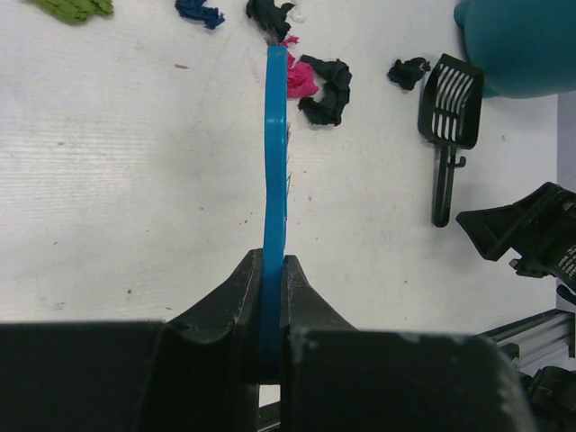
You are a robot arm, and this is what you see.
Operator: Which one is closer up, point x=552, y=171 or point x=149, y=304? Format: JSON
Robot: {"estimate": "point x=149, y=304"}
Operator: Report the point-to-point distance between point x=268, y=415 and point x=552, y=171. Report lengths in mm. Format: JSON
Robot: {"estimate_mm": 670}
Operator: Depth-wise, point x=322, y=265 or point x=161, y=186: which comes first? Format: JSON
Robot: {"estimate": "point x=161, y=186"}
